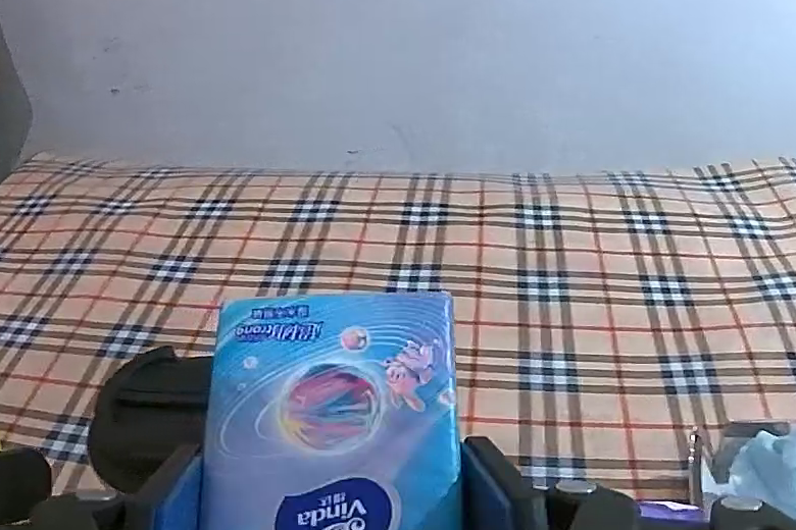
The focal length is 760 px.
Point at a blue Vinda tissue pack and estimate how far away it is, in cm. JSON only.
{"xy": [331, 469], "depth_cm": 12.6}
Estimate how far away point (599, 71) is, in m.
1.004
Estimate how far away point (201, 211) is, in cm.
67.6
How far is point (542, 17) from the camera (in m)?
0.984
